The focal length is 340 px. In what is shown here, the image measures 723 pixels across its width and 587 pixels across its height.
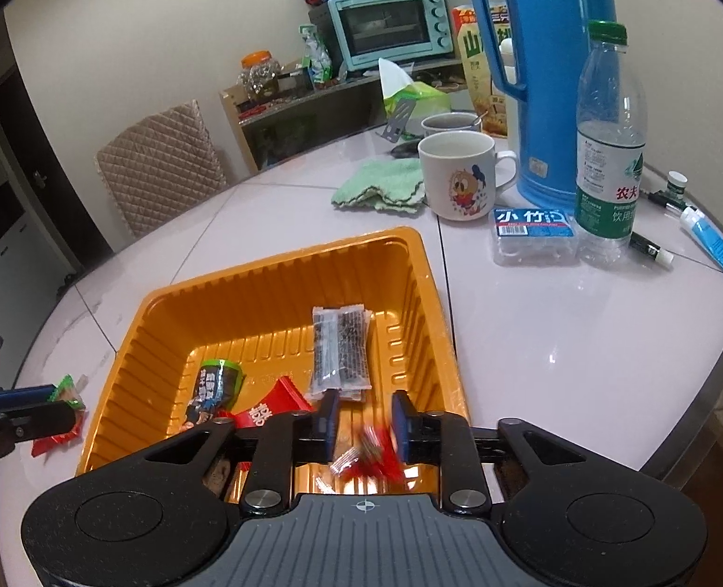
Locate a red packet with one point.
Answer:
(268, 411)

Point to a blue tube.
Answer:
(712,238)

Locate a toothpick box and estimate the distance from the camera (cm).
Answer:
(534, 234), 29.1 cm

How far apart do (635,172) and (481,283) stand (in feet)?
0.583

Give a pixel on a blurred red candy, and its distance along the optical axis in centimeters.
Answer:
(370, 453), 21.0 centimeters

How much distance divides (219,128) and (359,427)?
138.9 cm

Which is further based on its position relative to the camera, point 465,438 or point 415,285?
point 415,285

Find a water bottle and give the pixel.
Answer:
[608, 145]

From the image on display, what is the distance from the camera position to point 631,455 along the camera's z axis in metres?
0.163

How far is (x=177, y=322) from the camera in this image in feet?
1.035

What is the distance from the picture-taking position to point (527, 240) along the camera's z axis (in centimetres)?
29.3

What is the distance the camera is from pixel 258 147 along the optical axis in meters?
1.213

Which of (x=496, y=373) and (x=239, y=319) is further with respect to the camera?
(x=239, y=319)

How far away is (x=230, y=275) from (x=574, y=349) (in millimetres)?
293

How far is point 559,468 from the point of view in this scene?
0.190 feet

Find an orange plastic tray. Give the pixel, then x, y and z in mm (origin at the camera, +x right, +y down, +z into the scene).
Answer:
(272, 262), at (-75, -27, 288)

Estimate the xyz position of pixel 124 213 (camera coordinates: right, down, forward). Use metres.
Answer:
(-0.867, -0.305, 1.041)

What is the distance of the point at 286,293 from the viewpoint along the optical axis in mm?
299

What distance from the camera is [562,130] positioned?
291 millimetres

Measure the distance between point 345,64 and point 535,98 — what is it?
97.3cm

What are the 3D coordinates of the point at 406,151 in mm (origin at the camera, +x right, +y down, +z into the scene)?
(76, -243, 559)

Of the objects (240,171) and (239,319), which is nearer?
(239,319)

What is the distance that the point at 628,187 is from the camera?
0.218m
